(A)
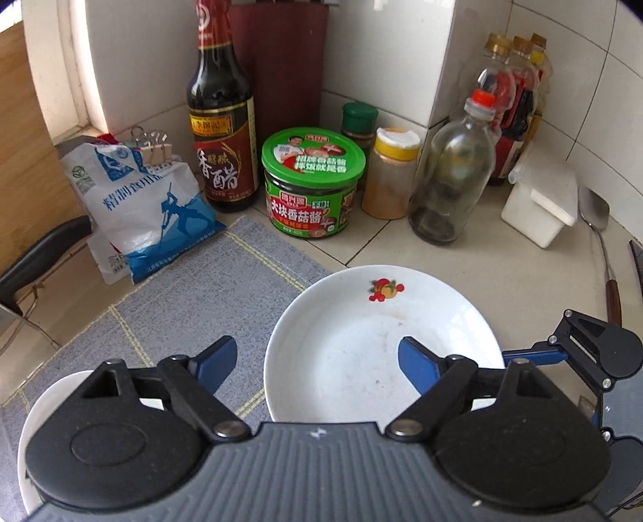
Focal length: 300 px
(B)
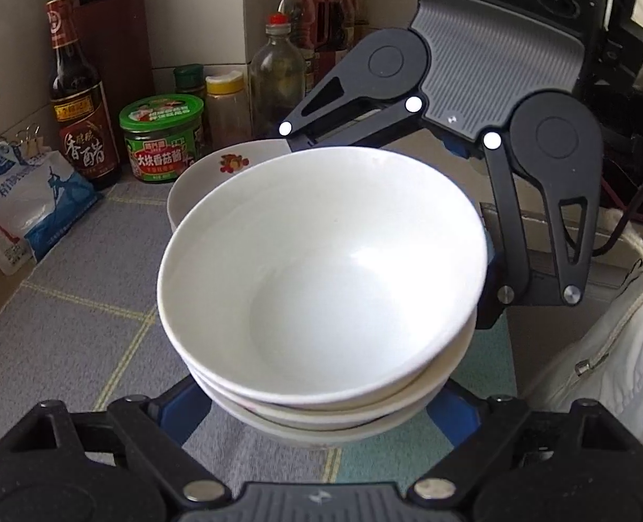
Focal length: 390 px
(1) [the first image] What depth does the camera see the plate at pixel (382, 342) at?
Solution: 23.5 centimeters
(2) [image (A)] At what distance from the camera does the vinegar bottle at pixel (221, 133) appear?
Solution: 25.3 centimeters
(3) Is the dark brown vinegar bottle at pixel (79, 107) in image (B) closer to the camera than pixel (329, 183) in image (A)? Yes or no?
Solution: no
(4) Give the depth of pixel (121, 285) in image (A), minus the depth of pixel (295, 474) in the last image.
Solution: 6.3 centimeters
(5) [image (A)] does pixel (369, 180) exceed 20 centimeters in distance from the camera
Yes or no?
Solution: yes
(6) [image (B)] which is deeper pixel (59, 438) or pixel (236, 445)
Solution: pixel (236, 445)
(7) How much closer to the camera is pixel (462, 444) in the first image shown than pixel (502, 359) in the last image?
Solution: 20.6 centimeters
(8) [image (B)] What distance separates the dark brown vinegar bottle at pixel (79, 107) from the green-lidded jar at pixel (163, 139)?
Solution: 11.0 centimeters
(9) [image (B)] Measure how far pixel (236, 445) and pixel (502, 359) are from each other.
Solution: 19.0 centimeters
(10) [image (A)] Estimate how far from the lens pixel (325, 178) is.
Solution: 25.5 centimeters
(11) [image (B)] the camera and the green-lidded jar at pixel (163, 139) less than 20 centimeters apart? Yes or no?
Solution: no
